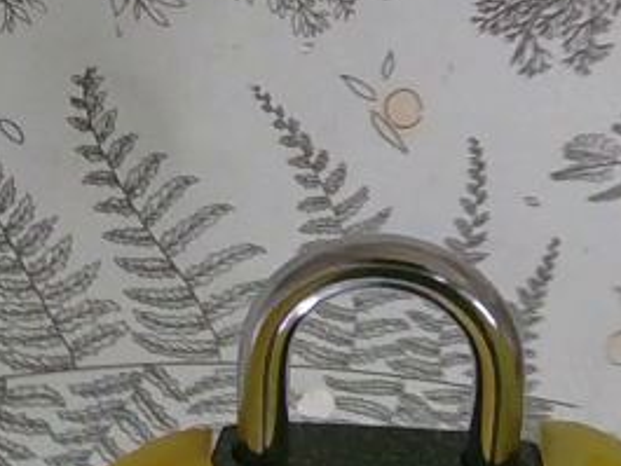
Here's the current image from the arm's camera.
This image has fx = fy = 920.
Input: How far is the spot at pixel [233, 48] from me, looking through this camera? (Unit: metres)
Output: From the lens, the spot at pixel [233, 48] is about 0.16 metres away.
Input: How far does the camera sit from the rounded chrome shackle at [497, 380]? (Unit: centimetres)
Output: In camera coordinates, the rounded chrome shackle at [497, 380] has a depth of 8 centimetres.
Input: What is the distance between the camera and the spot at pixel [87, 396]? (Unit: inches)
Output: The distance between the lens and the spot at pixel [87, 396] is 6 inches.
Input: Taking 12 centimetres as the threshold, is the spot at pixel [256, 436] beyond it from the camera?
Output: No.
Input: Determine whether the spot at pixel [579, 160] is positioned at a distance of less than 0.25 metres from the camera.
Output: Yes.
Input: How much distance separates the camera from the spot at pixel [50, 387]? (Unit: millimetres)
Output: Relative to the camera, the spot at pixel [50, 387] sits at a depth of 162 millimetres.
